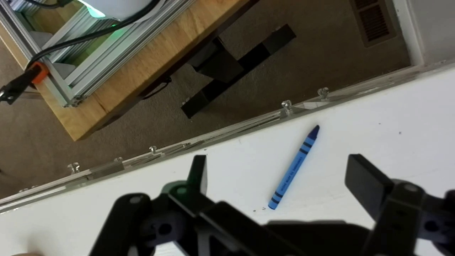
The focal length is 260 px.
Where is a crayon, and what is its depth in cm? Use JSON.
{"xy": [293, 168], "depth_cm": 23.4}
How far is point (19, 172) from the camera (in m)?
1.514
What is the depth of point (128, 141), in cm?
134.4
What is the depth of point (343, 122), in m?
0.228
